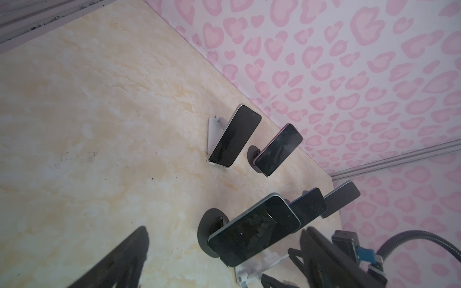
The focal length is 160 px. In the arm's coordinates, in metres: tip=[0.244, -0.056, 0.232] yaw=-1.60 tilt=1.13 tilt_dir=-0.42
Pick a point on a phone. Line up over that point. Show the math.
Phone: at (269, 221)
Going straight down, the gripper lands at: (128, 243)
Offset right in the image: about 0.165 m
Offset up in the image: about 0.026 m
Image right, in the arm's axes = (cos(yaw), sin(yaw)) = (cos(-1.60), sin(-1.60)) = (-0.029, -1.000)
Image up, in the arm's axes = (-sin(yaw), cos(yaw)) = (1.000, -0.029)
Move = offset right * image right + offset up * image up = 0.165 * (-0.029, -1.000) + 0.026 * (1.000, -0.029) = (0.021, -0.166) m
Goal = tip + move = (0.244, -0.056) + (0.021, -0.166) = (0.265, -0.222) m
Length of the move = sqrt(0.021^2 + (-0.166)^2) = 0.167 m
Lined up before moving (within 0.02 m)? 0.167 >= 0.02, so no
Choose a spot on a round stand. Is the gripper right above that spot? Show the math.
Round stand: at (215, 219)
Going straight down, the gripper lands at: (128, 243)
Offset right in the image: about 0.159 m
Offset up in the image: about 0.042 m
Image right, in the arm's axes = (cos(yaw), sin(yaw)) = (cos(-1.60), sin(-1.60)) = (-0.029, -1.000)
Image up, in the arm's axes = (-sin(yaw), cos(yaw)) = (1.000, -0.029)
Move = offset right * image right + offset up * image up = 0.159 * (-0.029, -1.000) + 0.042 * (1.000, -0.029) = (0.037, -0.160) m
Goal = tip + move = (0.244, -0.056) + (0.037, -0.160) = (0.281, -0.216) m
Length of the move = sqrt(0.037^2 + (-0.160)^2) = 0.164 m
Lined up (within 0.02 m)? 0.164 >= 0.02, so no
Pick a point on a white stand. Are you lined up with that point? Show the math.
White stand: at (216, 122)
Going straight down, the gripper lands at: (128, 243)
Offset right in the image: about 0.149 m
Offset up in the image: about 0.274 m
Image right, in the arm's axes = (cos(yaw), sin(yaw)) = (cos(-1.60), sin(-1.60)) = (-0.029, -1.000)
Image up, in the arm's axes = (-sin(yaw), cos(yaw)) = (1.000, -0.029)
Move = offset right * image right + offset up * image up = 0.149 * (-0.029, -1.000) + 0.274 * (1.000, -0.029) = (0.270, -0.157) m
Goal = tip + move = (0.244, -0.056) + (0.270, -0.157) = (0.514, -0.213) m
Length of the move = sqrt(0.270^2 + (-0.157)^2) = 0.312 m
Lined up (within 0.02 m)? 0.312 >= 0.02, so no
